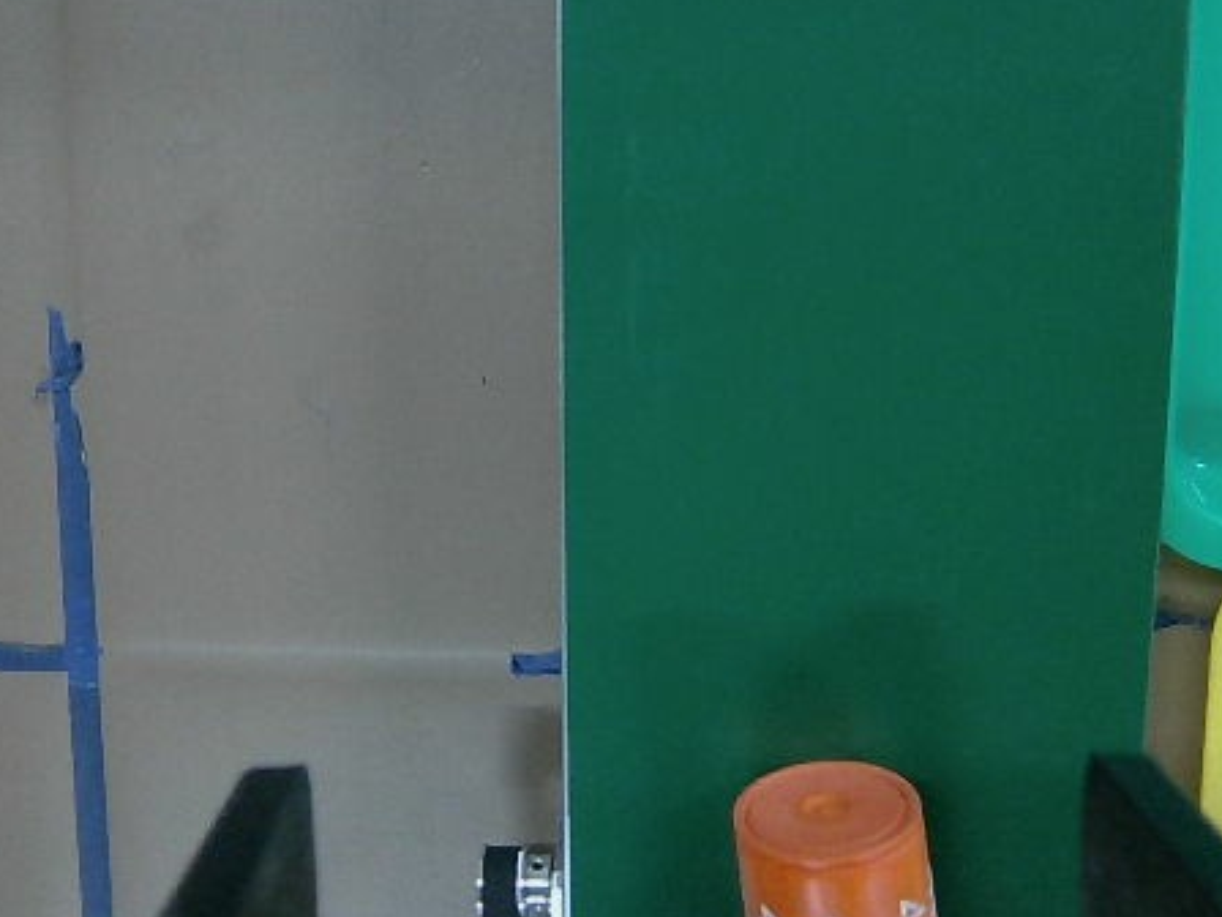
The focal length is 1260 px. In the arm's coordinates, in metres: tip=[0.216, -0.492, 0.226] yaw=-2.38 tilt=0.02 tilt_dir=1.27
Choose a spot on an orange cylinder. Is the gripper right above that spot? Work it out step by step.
Orange cylinder: at (830, 831)
Going straight down, the gripper lands at: (661, 506)
Offset right in the image ≈ 0.036 m
Offset up in the image ≈ -0.068 m
Image right, in the arm's axes = (cos(yaw), sin(yaw)) = (cos(-2.38), sin(-2.38)) = (-0.724, -0.690)
Image up, in the arm's axes = (-sin(yaw), cos(yaw)) = (0.690, -0.724)
Move = offset right × image right + offset up × image up = 0.036 × (-0.724, -0.690) + (-0.068) × (0.690, -0.724) = (-0.073, 0.024) m
Goal = tip + move = (0.216, -0.492) + (-0.073, 0.024) = (0.143, -0.468) m
Distance to move = √((-0.073)² + 0.024²) = 0.077 m
Lined up (within 0.02 m)? 0.077 ≥ 0.02, so no
